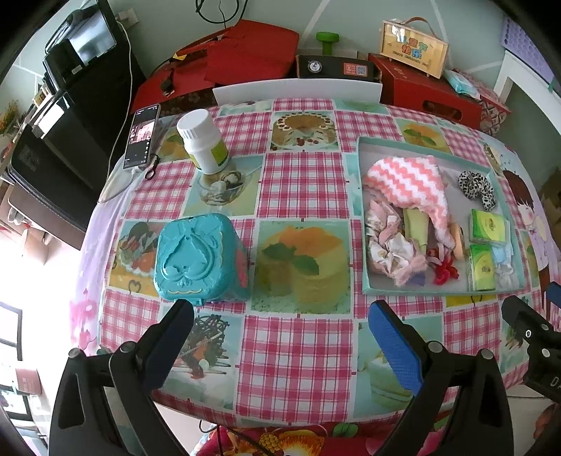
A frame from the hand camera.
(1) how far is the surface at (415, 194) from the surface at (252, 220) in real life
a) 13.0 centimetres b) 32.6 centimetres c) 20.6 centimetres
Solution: c)
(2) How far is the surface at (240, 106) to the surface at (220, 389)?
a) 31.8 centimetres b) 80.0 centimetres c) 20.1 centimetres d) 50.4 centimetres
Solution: d)
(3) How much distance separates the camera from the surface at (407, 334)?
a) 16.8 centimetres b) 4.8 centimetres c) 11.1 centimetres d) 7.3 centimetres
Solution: d)
